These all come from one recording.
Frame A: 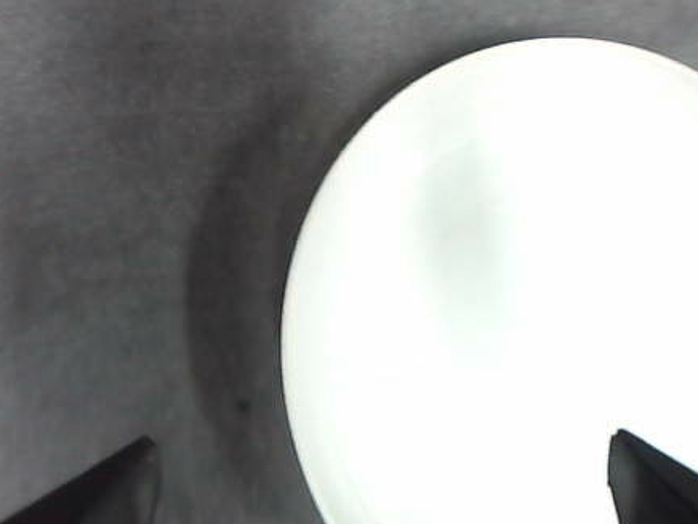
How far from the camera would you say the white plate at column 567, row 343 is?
It's 251 millimetres away.

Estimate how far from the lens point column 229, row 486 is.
It's roughly 228 millimetres from the lens.

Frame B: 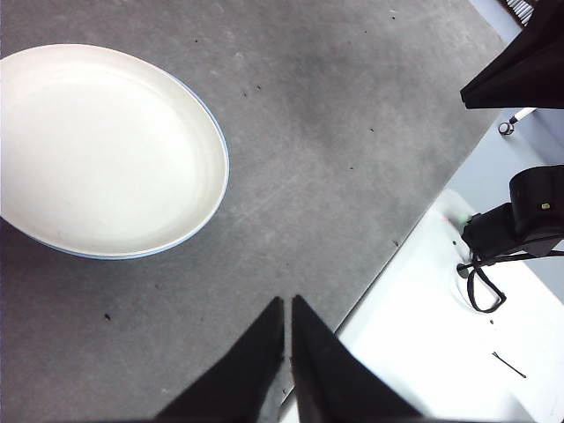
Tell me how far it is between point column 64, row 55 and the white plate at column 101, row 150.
Looks like 81 millimetres.

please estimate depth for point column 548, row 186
448 millimetres or so.

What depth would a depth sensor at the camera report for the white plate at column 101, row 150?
It's about 341 millimetres away.

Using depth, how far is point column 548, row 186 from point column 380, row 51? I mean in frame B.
Estimated: 317 millimetres.

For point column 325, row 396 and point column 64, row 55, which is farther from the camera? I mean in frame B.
Farther: point column 64, row 55

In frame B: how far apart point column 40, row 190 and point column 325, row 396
Roughly 306 millimetres in a straight line.

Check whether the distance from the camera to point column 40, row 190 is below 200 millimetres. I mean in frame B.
No

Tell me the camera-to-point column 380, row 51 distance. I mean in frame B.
Somewhere near 622 millimetres.

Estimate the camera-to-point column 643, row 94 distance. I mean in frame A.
I'd estimate 252 millimetres.

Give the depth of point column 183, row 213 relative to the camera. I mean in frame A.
Maybe 239 millimetres.

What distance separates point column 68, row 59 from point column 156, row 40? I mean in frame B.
Just about 120 millimetres.

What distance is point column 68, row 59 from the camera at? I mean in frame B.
I'd estimate 334 millimetres.

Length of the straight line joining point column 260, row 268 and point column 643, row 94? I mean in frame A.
The distance is about 146 millimetres.

